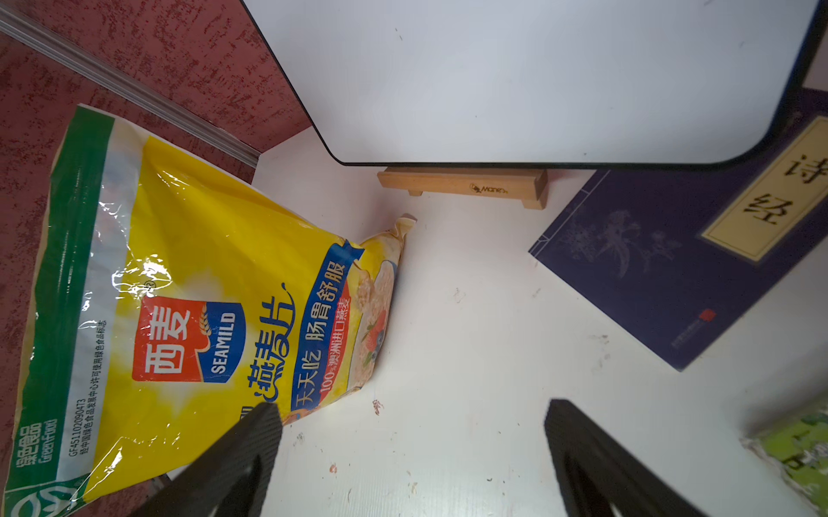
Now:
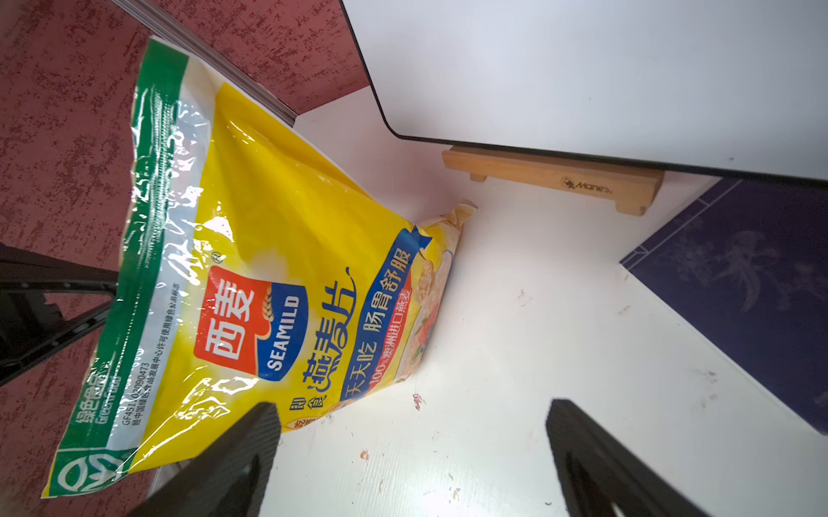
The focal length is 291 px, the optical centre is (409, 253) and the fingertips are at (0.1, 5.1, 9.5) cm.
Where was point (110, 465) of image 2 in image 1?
[64, 495]
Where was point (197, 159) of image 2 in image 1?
[126, 201]
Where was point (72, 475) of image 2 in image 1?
[25, 511]
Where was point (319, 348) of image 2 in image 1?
[260, 356]
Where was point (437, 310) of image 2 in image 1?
[386, 317]
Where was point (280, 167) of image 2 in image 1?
[207, 201]
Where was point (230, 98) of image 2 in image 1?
[155, 148]
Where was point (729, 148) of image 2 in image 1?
[580, 146]
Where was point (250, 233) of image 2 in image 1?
[182, 260]
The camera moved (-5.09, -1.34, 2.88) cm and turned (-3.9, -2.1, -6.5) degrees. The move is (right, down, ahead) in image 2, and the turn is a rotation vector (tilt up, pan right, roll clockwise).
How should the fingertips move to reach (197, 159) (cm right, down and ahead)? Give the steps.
Match in image 1: (126, 201)
Lens distortion: small
Without the rotation = (126, 201) rotated by (3.9, 2.1, 6.5) degrees = (150, 152)
Shift in x = 150 - 197 = -47 px
Pixels from centre = 150 - 409 = -259 px
Depth = (focal length × move right - pixels from centre × move ahead) / shift = (291 × (-5.09) - (-259) × 2.88) / (-47) = (-1481.19 - (-745.92)) / (-47) = -735.27 / (-47) = 15.6 cm
Right of the camera ≈ -11.4 cm
Down from the camera ≈ -4.7 cm
Offset = (right, down, depth) - fingertips = (-11.4, -4.7, 15.6) - (0.1, 5.1, 9.5) = (-11.5, -9.8, 6.1) cm
Would closing now pinch that exact spot? no
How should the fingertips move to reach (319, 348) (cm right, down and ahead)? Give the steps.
Match in image 1: (260, 356)
Lens distortion: small
Without the rotation = (260, 356) rotated by (3.9, 2.1, 6.5) degrees = (267, 316)
Shift in x = 267 - 319 = -52 px
Pixels from centre = 267 - 409 = -142 px
Depth = (focal length × move right - pixels from centre × move ahead) / shift = (291 × (-5.09) - (-142) × 2.88) / (-52) = (-1481.19 - (-408.96)) / (-52) = -1072.23 / (-52) = 20.6 cm
Right of the camera ≈ -6.4 cm
Down from the camera ≈ 6.3 cm
Offset = (right, down, depth) - fingertips = (-6.4, 6.3, 20.6) - (0.1, 5.1, 9.5) = (-6.5, 1.2, 11.1) cm
Would closing now pinch that exact spot? no
